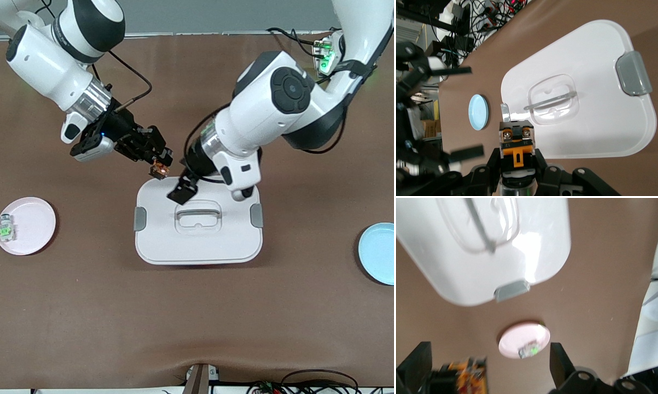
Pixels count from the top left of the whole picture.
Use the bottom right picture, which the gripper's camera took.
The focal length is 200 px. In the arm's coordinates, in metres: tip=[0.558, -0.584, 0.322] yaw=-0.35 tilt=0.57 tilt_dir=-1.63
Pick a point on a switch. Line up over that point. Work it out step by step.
Switch: pixel (466, 379)
Going straight down, the gripper lands at: (474, 252)
Offset right in the image ~ -0.025 m
Offset up in the image ~ -0.042 m
Image right, in the arm's axes = (cos(yaw), sin(yaw)) = (cos(-0.35), sin(-0.35)) = (0.939, -0.343)
Image up, in the arm's axes = (-sin(yaw), cos(yaw)) = (0.343, 0.939)
Move = offset right * image right + offset up * image up = -0.025 * (0.939, -0.343) + (-0.042) * (0.343, 0.939) = (-0.038, -0.031) m
Target = tip + move = (0.558, -0.584) + (-0.038, -0.031) = (0.520, -0.615) m
Length of the move = sqrt((-0.038)**2 + (-0.031)**2) = 0.049 m
Lined up before the move (within 0.02 m)? 0.049 >= 0.02, so no
